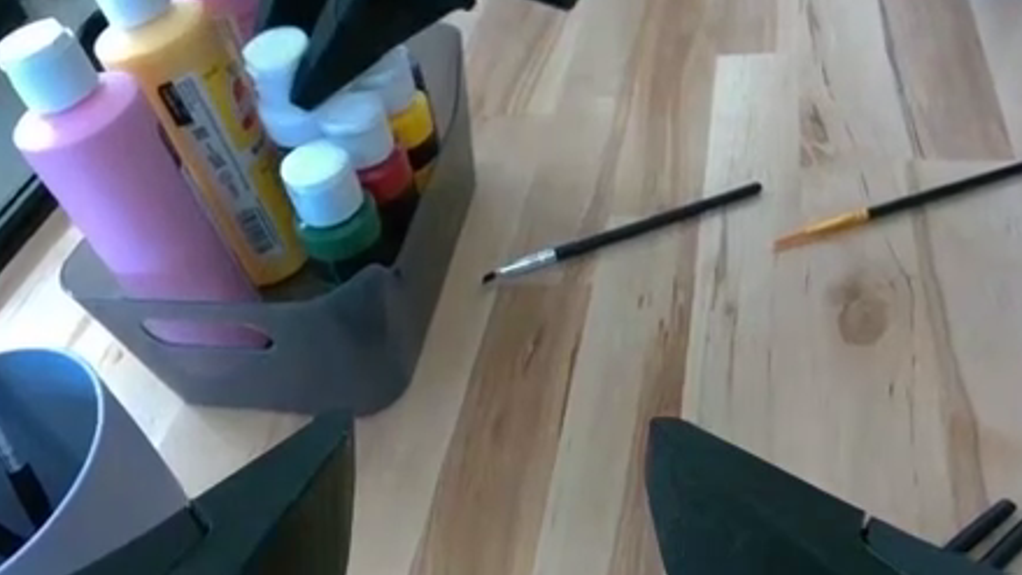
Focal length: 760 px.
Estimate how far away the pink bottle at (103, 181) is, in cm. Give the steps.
Real size ≈ 4.5 cm
Endpoints: (61, 206), (167, 146)
Size in pixels = sqrt((167 - 61)^2 + (206 - 146)^2) = 122 px
Distance from the camera = focal length * real size / size in pixels = 760 * 4.5 / 122 = 28.0 cm
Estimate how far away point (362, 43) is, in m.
0.290
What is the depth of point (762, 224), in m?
0.348
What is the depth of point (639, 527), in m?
0.265
